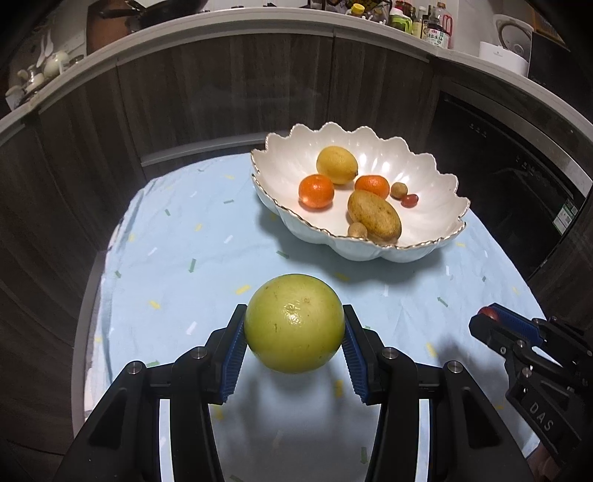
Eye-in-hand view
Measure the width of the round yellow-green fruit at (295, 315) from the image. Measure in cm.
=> 4.2 cm
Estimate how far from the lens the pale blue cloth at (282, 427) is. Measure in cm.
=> 13.3 cm
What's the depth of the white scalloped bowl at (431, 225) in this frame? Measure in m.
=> 0.258 m
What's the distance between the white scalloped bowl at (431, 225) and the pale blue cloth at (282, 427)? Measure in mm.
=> 281 mm
